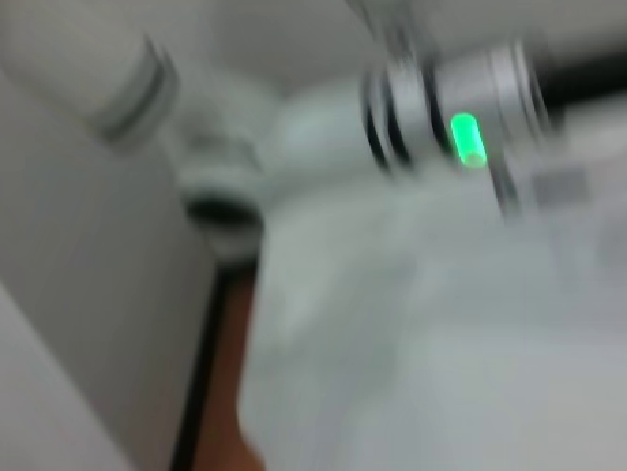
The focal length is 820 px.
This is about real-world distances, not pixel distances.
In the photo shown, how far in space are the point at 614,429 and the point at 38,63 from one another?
319mm

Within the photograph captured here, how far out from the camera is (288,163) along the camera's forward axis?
479 mm

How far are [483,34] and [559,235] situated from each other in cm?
79.3

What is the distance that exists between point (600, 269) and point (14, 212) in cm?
88.6

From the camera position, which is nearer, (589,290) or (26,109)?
(589,290)

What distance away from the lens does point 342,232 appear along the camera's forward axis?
1.995 ft

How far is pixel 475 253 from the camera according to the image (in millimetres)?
529

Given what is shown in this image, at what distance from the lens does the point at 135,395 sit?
140.9cm

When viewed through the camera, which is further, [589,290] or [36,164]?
[36,164]

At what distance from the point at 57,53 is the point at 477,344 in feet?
0.873

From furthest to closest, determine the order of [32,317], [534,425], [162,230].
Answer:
[162,230] → [32,317] → [534,425]

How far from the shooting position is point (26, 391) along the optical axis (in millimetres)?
1224

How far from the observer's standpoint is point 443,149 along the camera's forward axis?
0.424 metres

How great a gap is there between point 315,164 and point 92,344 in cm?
92.0

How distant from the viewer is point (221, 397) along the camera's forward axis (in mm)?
1706

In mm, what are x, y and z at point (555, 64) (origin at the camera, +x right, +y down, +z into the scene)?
(115, -81, 400)

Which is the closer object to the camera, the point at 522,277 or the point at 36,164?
the point at 522,277

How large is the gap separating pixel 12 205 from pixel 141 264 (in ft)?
1.201

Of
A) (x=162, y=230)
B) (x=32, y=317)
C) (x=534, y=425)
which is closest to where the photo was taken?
(x=534, y=425)

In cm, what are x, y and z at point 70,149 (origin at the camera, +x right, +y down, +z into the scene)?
(-38.5, -13.6, 130.3)

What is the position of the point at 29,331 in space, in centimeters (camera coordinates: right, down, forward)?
(-39.3, 13.2, 113.8)

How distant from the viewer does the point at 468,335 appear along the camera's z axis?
46.6cm

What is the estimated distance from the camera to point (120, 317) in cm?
138.9
